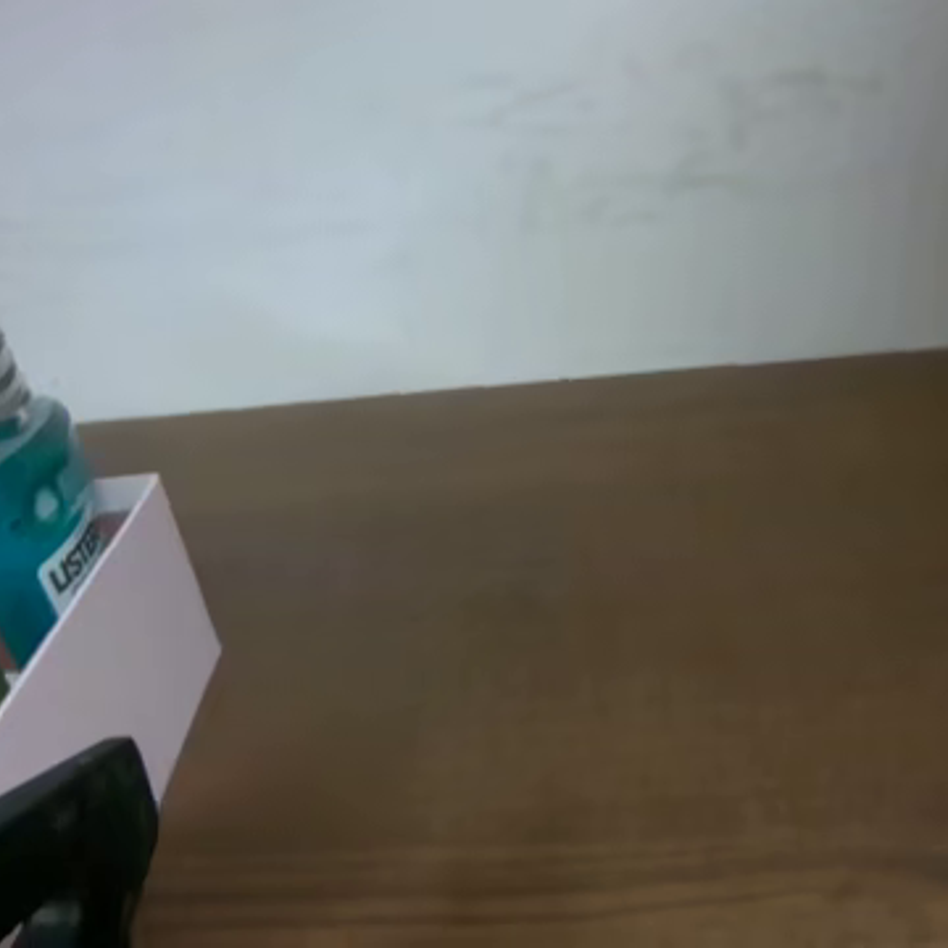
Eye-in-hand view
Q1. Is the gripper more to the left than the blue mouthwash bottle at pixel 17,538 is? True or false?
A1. false

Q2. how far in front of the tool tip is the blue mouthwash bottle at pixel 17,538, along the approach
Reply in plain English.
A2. Moving straight along its axis, the tool tip reaches the level of the blue mouthwash bottle at pixel 17,538 after 16.4 cm.

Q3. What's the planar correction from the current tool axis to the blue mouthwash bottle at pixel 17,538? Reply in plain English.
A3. In the gripper's frame, pointing the fingers straight at the blue mouthwash bottle at pixel 17,538 calls for a shift of 17.5 cm left and 6.1 cm down.

